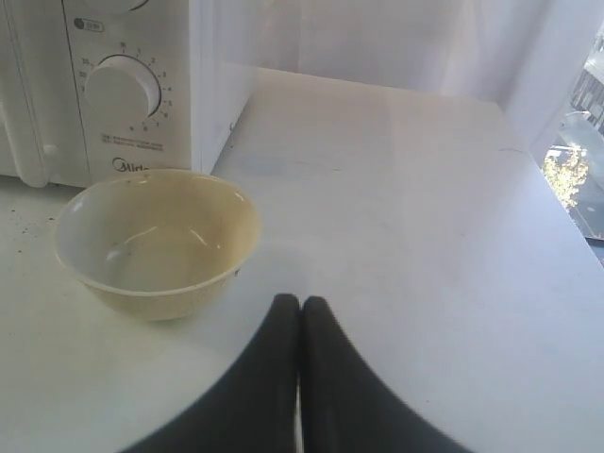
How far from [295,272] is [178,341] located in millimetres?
101

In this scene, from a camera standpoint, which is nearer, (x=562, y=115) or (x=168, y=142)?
(x=168, y=142)

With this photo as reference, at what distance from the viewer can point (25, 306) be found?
0.304 m

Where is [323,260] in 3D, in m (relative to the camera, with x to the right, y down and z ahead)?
(0.018, 0.043, 0.367)

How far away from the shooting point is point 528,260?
39.3cm

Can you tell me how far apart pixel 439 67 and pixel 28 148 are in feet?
1.906

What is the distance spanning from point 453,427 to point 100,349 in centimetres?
21.0

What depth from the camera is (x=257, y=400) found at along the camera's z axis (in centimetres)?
6.9

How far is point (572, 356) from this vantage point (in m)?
0.311

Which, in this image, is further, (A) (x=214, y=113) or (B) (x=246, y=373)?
(A) (x=214, y=113)

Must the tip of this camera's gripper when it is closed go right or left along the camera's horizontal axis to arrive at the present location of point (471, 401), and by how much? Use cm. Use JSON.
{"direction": "right", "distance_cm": 10.1}

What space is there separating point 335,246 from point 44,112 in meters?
0.240

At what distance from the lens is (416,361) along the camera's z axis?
0.296 m

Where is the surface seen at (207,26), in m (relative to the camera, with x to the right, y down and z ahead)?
(-0.069, -0.132, 0.345)

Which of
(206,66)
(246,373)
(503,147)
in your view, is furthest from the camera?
(503,147)

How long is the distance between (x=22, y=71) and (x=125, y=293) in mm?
183

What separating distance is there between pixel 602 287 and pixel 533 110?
42.9cm

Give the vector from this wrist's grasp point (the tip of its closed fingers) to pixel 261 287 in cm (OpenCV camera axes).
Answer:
(-2.7, 2.7, 21.7)

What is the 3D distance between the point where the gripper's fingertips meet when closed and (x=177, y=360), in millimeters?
187

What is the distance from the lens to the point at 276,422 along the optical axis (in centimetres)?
6.3

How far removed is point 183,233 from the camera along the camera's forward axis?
0.363 meters

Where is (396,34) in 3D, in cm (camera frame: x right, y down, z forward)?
(14.4, -25.7, 70.0)

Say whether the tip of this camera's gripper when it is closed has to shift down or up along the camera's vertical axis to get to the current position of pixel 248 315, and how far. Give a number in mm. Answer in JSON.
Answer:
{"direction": "down", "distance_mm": 42}

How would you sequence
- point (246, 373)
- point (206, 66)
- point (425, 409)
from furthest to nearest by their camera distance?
1. point (206, 66)
2. point (425, 409)
3. point (246, 373)

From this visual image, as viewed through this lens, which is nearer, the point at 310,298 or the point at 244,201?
the point at 310,298

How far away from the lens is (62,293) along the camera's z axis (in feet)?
1.038

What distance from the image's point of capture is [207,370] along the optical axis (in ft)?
0.908
